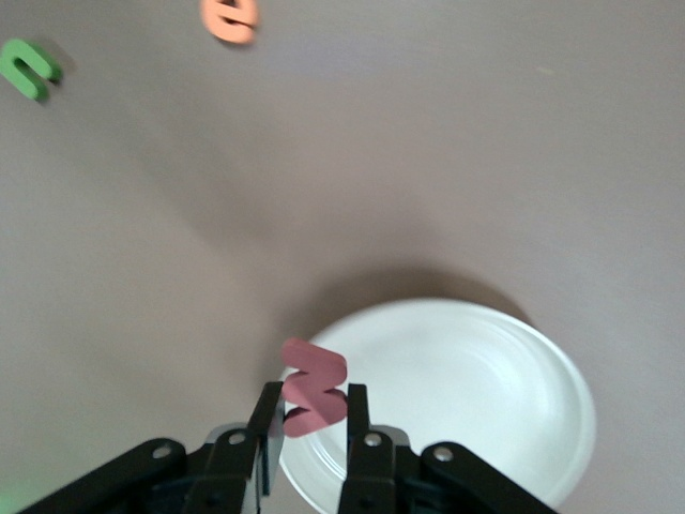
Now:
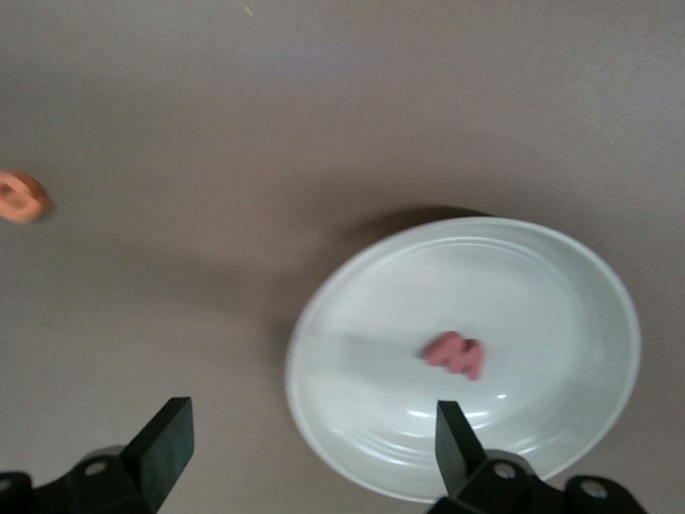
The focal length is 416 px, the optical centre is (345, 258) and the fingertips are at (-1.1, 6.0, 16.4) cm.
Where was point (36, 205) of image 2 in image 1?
[243, 32]
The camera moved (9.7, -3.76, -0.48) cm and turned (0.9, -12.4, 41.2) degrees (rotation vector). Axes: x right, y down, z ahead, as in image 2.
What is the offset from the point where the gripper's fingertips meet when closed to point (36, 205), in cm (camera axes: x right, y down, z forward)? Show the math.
Match in image 1: (243, 32)
Lens distortion: small
Without the rotation = (243, 32) rotated by (-0.9, 12.4, -41.2) degrees = (217, 138)
Parallax in x = 217 − 36 = 181 px
Pixels from centre = 217 − 345 = -128 px
Depth = (focal length × move right − pixels from centre × move ahead) / parallax = (416 × 9.7 − (-128) × (-0.48)) / 181 = (4035.2 − 61.44) / 181 = 3973.76 / 181 = 22.0 cm
Right of the camera ≈ -16.5 cm
Down from the camera ≈ -2.8 cm
From the fingertips = (right, down, depth) − fingertips = (-16.5, -2.8, 22.0) − (-1.1, 6.0, 16.4) = (-15.4, -8.8, 5.6) cm
Between the fingers? no
